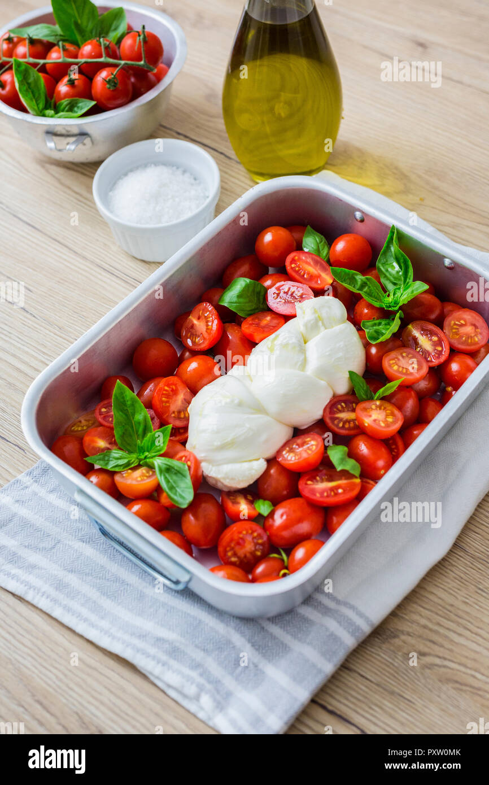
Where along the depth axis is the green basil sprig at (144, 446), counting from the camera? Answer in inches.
23.5 inches
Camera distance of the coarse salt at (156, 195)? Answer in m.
0.720 metres
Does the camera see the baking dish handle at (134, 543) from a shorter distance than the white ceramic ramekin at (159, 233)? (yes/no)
yes
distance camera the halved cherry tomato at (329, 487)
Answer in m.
0.585 metres
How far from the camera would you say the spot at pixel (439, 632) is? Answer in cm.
59.2 centimetres
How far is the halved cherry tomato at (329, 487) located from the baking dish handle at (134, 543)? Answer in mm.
110 millimetres
